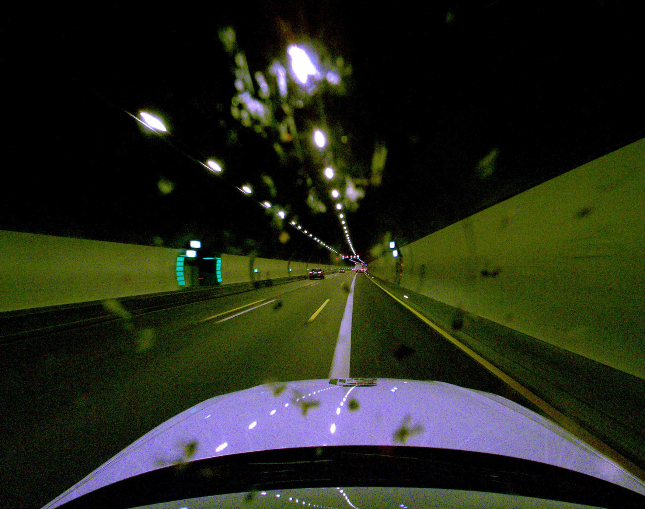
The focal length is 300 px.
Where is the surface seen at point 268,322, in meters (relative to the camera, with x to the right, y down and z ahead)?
(-1.39, 1.80, 7.97)

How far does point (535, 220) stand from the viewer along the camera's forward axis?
5.73m

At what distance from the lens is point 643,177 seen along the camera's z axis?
3.45 meters

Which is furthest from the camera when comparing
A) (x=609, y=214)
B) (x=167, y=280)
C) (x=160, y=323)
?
(x=167, y=280)

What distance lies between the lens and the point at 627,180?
367 cm

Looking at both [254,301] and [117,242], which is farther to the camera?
[117,242]

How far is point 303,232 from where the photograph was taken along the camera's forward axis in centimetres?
4749

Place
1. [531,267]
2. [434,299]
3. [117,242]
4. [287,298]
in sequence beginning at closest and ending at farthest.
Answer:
[531,267] < [434,299] < [287,298] < [117,242]

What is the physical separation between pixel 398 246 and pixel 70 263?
20.0 m

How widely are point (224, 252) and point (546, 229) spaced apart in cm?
2802

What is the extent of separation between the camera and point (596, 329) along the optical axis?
13.1 feet

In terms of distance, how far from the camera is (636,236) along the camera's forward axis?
3589 millimetres

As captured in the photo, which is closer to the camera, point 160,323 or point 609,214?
point 609,214

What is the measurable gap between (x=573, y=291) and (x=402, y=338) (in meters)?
3.17

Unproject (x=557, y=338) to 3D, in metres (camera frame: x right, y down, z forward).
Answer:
(4.09, 1.45, 4.70)

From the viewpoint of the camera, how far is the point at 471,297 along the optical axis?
344 inches

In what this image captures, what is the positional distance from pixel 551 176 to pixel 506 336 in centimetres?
316

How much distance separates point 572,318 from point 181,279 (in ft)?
77.2

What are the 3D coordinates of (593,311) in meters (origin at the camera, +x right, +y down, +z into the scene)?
(4.18, 0.86, 4.14)

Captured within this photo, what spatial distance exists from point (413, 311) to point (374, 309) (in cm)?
140

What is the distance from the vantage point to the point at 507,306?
6551mm

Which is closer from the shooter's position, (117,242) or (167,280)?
(117,242)

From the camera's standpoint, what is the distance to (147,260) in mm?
19671
